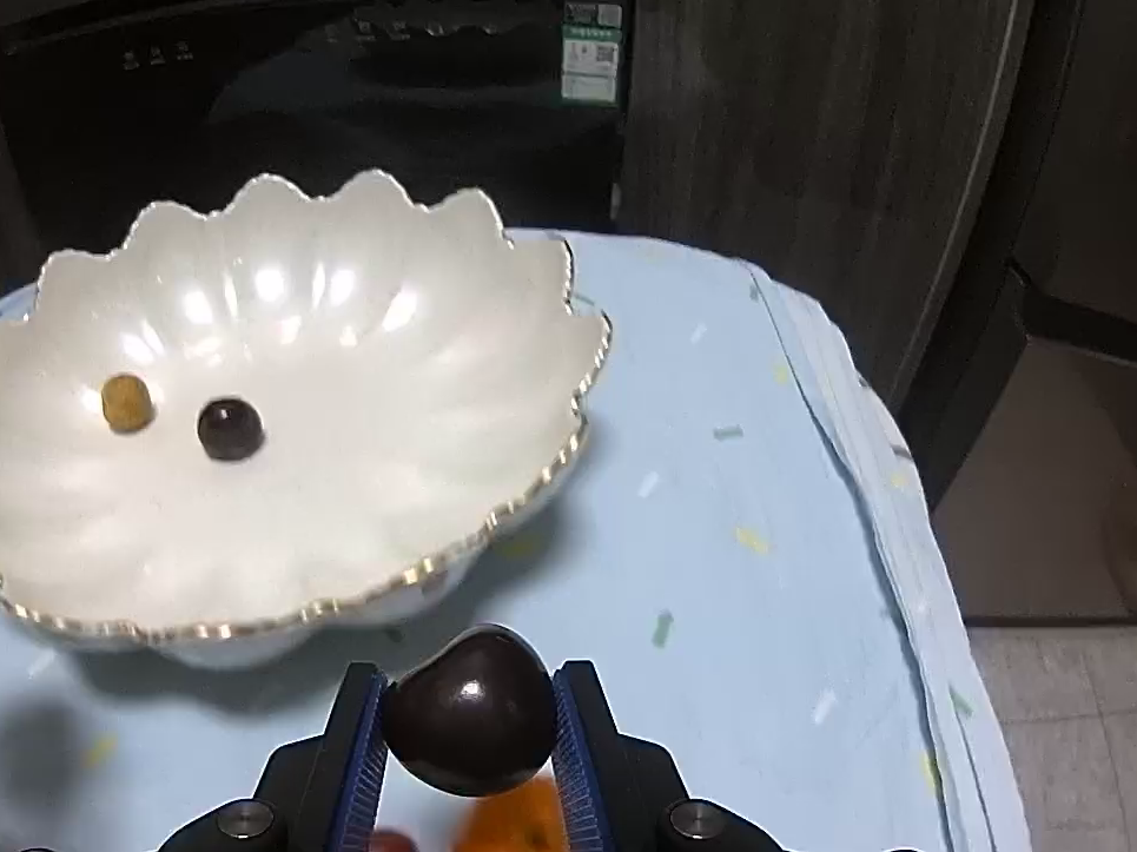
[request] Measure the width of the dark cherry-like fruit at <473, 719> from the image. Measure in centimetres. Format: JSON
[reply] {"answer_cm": 2.8}
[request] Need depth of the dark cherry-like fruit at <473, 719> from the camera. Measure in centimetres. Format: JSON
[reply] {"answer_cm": 10.8}
